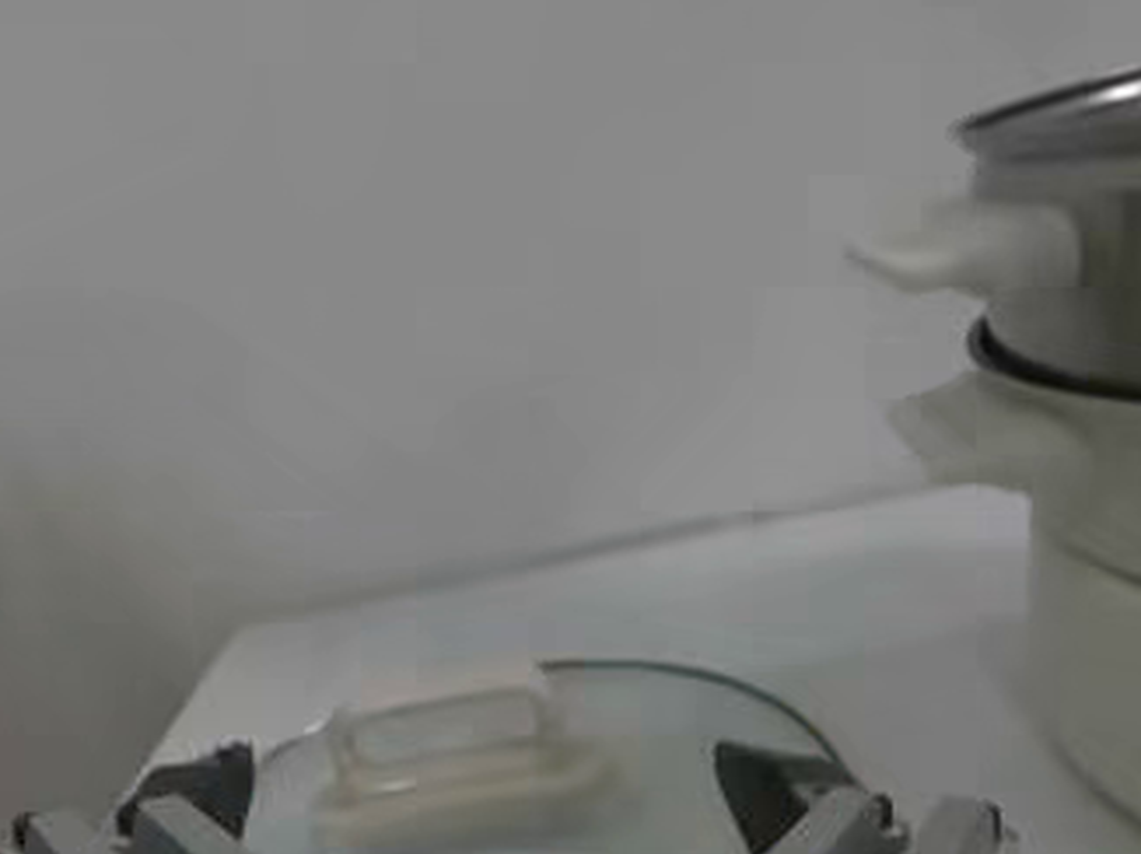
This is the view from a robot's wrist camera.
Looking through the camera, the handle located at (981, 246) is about 0.313 metres away.
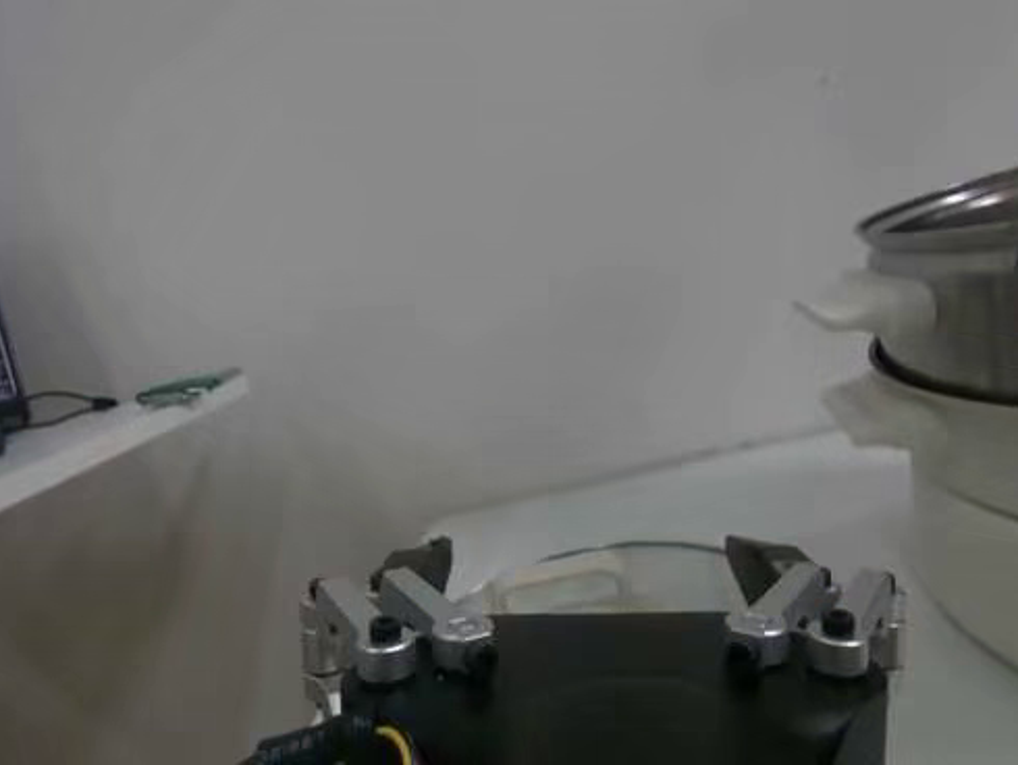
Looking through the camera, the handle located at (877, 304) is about 0.306 metres away.
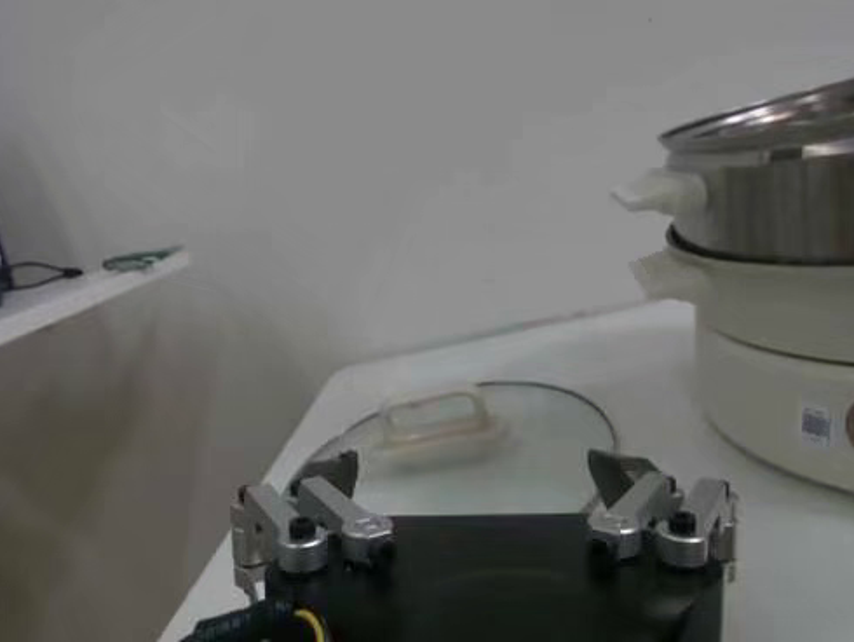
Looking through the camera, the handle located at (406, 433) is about 0.470 metres away.
